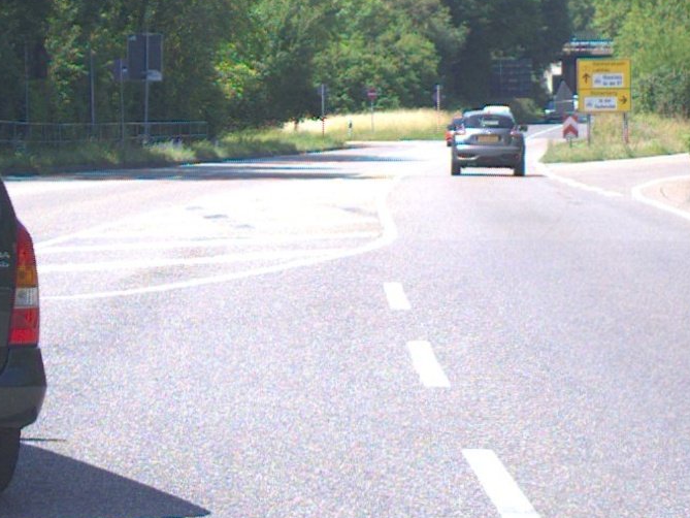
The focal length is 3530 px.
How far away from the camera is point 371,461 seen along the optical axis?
13975mm

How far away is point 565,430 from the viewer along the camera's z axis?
598 inches

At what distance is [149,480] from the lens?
13172 millimetres

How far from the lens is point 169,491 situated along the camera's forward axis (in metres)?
12.7

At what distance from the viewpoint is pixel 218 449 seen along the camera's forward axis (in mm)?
14168

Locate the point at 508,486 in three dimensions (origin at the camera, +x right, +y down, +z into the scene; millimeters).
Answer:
(597, 824, 12998)

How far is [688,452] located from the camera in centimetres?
1431

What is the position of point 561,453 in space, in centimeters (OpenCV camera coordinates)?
(86, 77, 1417)

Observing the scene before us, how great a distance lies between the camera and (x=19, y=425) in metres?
11.5

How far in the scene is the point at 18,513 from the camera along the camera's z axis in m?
12.1

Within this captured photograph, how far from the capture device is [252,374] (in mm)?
17891

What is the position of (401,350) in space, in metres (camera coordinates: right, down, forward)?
(0.31, 0.50, 19.58)
